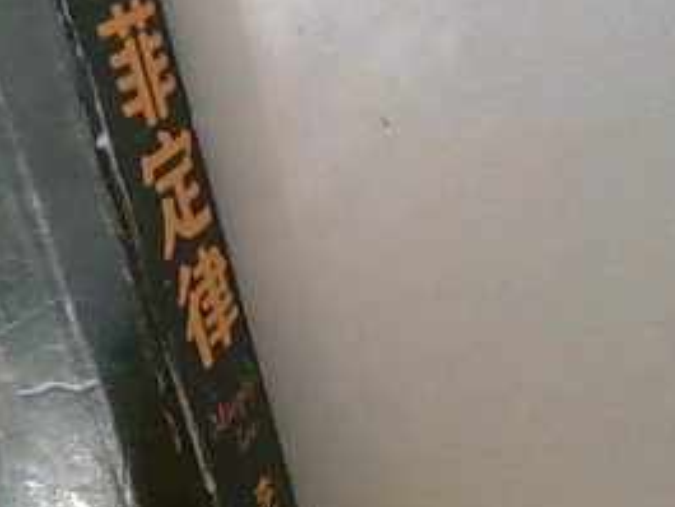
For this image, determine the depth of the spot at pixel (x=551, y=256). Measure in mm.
73 millimetres.
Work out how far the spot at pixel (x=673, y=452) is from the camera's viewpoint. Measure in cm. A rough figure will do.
8 centimetres.
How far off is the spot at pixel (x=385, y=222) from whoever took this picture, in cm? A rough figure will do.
8 centimetres.
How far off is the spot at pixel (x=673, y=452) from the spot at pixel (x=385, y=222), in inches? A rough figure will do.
1 inch.
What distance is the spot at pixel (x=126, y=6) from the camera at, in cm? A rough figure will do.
7 centimetres.
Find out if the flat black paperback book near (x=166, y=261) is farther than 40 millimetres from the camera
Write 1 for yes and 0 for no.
1
